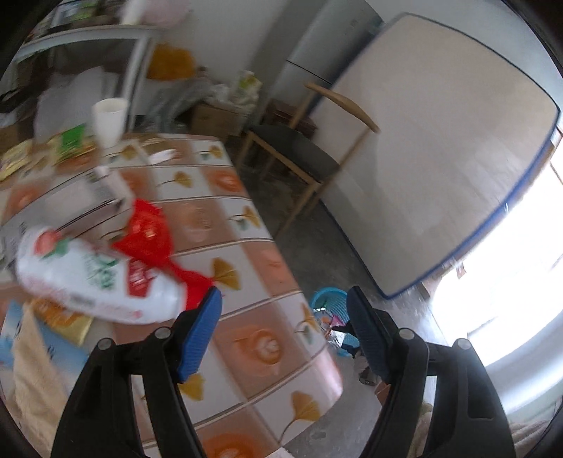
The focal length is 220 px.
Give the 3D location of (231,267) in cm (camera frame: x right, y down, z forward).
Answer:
(-6.5, 3.9, 28.0)

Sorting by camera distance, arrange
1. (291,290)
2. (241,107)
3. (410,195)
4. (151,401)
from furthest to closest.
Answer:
(241,107) > (410,195) > (291,290) > (151,401)

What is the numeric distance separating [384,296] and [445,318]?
99.1cm

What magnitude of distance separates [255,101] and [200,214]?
1.571m

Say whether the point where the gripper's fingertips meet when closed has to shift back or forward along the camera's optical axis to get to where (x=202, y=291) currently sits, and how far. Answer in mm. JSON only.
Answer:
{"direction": "forward", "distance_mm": 74}

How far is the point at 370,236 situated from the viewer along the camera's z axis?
129.5 cm

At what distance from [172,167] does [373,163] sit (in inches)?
48.47

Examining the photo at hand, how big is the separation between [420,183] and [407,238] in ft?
1.089

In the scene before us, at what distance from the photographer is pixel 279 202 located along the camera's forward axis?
132.0 centimetres

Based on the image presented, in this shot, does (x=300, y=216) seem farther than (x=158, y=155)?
Yes

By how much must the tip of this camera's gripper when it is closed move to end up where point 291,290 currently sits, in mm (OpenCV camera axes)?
(15, 41, 179)

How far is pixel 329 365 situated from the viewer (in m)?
0.247

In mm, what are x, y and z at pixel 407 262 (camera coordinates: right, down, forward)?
(738, 144, 1115)

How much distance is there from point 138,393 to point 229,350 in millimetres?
112

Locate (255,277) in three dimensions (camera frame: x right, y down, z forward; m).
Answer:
(-0.034, 0.053, 0.289)

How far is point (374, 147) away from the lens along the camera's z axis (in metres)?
1.213

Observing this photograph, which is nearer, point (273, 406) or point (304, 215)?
point (273, 406)

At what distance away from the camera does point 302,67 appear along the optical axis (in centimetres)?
129.6

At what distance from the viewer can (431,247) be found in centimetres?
99.8

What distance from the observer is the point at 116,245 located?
0.606 ft

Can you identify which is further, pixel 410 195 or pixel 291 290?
pixel 410 195

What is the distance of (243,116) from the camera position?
1.479m

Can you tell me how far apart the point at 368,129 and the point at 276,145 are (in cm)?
47.8

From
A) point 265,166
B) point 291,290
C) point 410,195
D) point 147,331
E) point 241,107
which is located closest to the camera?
point 147,331

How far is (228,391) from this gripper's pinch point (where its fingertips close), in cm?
13.7

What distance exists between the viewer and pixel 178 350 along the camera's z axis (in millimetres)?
68

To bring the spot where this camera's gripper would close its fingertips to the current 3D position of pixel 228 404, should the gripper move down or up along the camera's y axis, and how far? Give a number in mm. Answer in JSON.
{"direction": "down", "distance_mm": 130}
